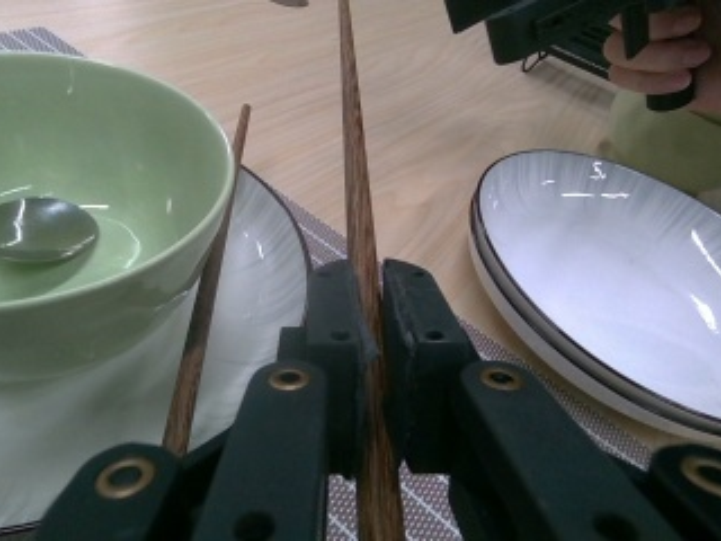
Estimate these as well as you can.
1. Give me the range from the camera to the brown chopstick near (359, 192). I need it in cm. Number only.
12.1
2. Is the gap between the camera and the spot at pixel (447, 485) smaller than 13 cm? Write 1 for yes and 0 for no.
0
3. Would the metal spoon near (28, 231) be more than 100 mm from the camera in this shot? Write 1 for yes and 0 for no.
1
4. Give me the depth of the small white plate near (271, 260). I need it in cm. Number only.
20.2
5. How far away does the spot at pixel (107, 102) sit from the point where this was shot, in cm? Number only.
18.0
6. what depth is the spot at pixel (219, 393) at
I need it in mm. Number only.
161
